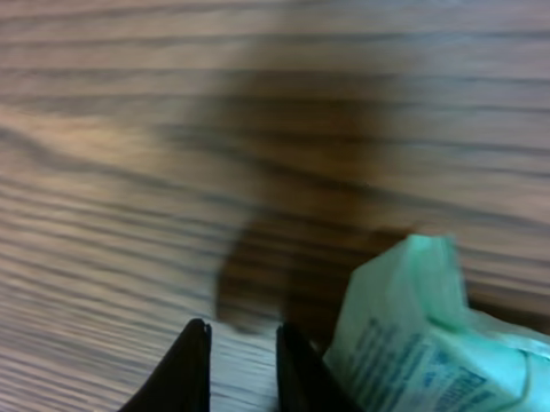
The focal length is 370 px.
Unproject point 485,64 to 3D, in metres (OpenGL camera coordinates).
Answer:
(0.045, 0.030, -0.081)

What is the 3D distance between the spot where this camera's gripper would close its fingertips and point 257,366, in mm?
18

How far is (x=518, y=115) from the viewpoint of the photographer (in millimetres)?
82

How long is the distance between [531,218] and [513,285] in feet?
0.055

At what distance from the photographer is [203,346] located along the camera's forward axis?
7.9 cm

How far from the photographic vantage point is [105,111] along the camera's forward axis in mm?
97

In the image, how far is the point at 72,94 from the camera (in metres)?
0.097

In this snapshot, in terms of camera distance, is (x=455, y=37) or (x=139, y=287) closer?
(x=455, y=37)

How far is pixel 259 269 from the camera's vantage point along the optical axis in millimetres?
100

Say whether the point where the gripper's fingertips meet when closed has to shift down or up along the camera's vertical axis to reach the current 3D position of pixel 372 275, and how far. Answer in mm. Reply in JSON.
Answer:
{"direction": "up", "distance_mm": 18}

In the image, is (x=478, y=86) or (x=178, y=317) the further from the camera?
(x=178, y=317)

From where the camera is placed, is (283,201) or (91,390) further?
(91,390)

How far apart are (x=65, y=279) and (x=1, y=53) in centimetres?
6.8

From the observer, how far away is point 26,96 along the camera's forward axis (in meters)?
0.099

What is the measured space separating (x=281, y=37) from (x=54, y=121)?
66 mm

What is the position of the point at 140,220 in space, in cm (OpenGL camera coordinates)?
(-3.8, -0.4, -10.3)

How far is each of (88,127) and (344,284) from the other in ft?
0.264

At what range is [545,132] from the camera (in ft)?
0.270

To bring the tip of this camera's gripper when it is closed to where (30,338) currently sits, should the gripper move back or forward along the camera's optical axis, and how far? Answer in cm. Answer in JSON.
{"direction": "forward", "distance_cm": 2.5}

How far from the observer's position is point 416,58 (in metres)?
0.083

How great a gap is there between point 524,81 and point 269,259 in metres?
0.070

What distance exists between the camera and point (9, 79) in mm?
99

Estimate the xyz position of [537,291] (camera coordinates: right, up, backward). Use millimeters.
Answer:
(62, -20, -90)

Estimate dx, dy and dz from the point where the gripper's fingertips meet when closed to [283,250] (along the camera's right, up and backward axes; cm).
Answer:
(0.8, 2.3, -0.3)
